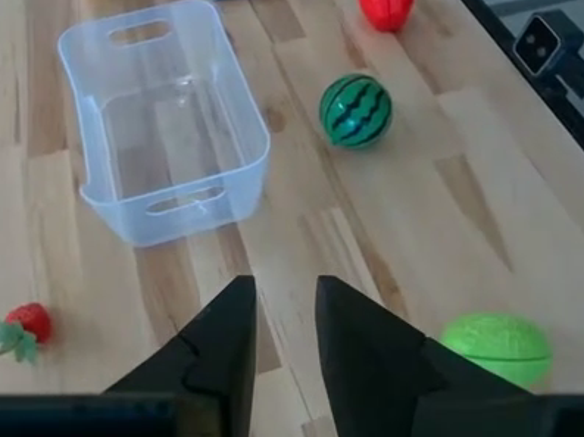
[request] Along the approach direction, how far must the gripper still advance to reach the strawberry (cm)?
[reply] around 18.7cm
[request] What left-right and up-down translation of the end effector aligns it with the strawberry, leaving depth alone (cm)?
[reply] left: 17.0cm and down: 13.2cm
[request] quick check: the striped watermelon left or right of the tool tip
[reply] right
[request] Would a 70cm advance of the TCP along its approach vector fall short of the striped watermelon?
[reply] no
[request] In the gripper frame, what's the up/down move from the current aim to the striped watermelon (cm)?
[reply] up: 1.2cm
